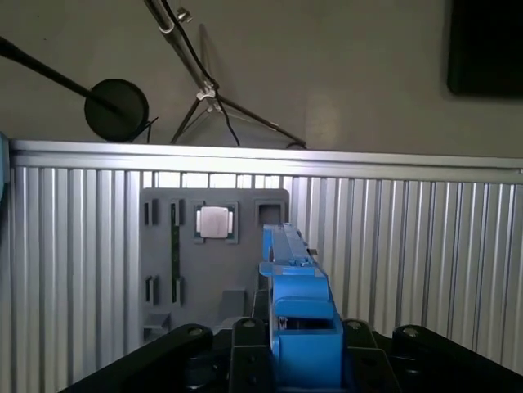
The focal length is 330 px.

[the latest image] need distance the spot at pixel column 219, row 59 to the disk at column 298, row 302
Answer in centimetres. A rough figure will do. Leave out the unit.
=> 128
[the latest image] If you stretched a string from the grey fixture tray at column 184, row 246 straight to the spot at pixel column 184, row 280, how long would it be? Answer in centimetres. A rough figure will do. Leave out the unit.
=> 5
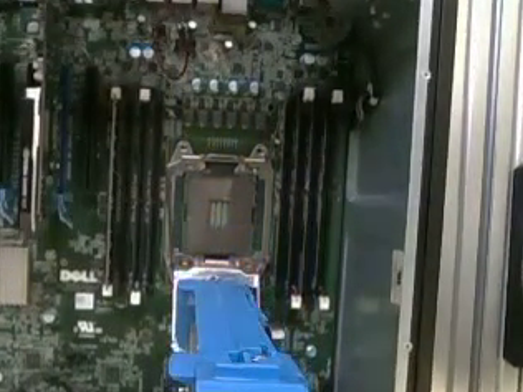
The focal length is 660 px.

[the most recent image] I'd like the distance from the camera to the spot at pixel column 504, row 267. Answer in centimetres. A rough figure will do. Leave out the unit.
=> 55
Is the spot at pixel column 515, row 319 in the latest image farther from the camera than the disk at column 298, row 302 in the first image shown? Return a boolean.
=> true
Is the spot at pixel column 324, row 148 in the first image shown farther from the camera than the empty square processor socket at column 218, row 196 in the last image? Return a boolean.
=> true
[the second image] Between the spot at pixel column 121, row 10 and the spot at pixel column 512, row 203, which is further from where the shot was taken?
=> spot at pixel column 512, row 203
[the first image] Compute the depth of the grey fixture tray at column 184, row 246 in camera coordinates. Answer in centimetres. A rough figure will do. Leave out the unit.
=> 45
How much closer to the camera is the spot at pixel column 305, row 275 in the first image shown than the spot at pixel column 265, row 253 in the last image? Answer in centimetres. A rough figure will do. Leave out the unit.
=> 37
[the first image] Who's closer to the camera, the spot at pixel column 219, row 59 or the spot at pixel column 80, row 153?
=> spot at pixel column 80, row 153
